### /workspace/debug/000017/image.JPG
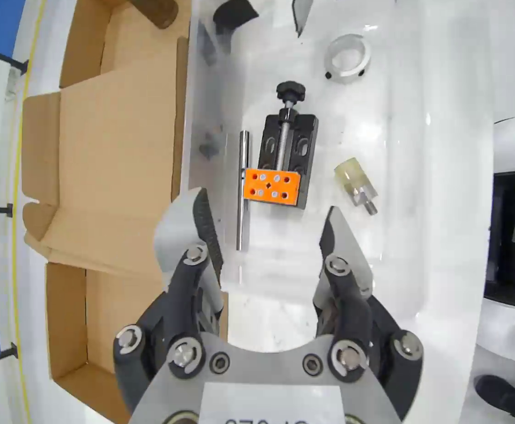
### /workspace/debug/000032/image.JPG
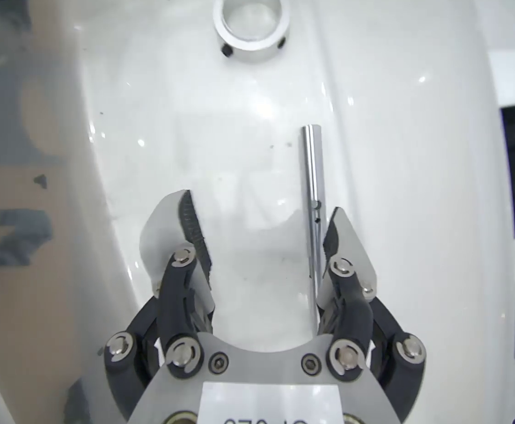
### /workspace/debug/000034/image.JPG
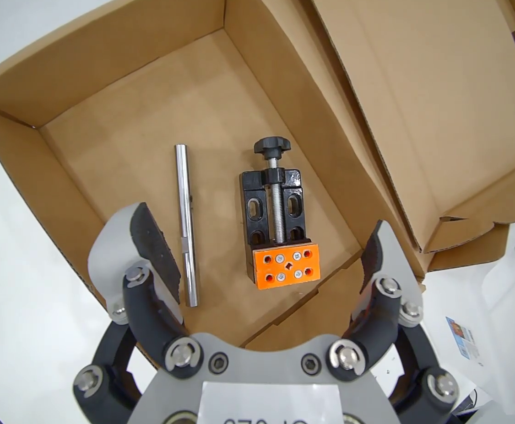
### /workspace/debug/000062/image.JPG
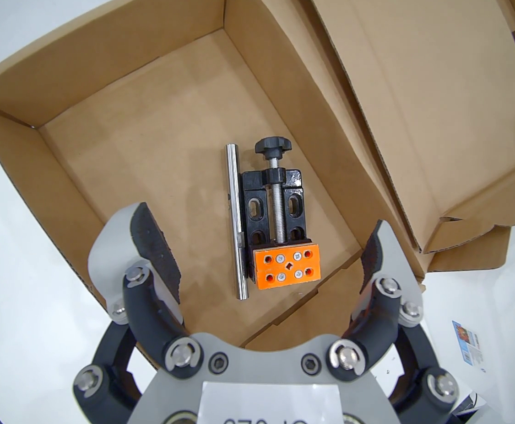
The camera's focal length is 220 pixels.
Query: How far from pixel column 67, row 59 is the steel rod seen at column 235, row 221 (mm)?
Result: 180
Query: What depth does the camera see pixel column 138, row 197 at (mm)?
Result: 205
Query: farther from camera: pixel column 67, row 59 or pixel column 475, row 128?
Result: pixel column 475, row 128
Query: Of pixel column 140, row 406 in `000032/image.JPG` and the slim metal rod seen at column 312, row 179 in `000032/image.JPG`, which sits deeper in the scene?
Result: slim metal rod seen at column 312, row 179 in `000032/image.JPG`
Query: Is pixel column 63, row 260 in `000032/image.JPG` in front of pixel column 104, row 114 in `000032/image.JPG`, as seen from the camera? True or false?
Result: True
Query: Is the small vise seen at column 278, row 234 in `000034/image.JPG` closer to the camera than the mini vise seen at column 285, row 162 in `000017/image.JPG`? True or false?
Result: True
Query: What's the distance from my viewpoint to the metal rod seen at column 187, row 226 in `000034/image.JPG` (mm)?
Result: 210
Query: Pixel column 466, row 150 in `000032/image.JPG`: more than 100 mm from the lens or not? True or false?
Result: True
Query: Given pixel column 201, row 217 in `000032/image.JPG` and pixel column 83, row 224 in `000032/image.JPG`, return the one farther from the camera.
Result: pixel column 201, row 217 in `000032/image.JPG`
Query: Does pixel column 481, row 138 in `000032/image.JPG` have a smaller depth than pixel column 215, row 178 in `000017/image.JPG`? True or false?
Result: True
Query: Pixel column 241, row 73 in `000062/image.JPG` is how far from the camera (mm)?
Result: 220
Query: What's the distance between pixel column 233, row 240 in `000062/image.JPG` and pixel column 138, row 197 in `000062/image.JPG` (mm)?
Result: 97
